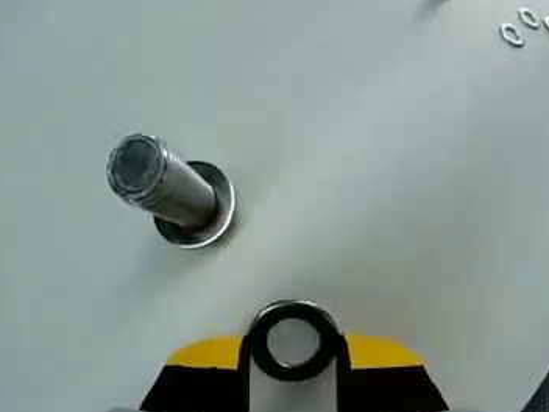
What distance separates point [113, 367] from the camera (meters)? 0.136 meters
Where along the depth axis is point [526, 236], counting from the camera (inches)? 5.2 inches
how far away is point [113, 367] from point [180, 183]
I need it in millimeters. 110 millimeters
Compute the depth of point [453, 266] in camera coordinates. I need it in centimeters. 13.4 centimeters
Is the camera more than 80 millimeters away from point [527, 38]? yes
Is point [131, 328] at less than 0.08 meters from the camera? no
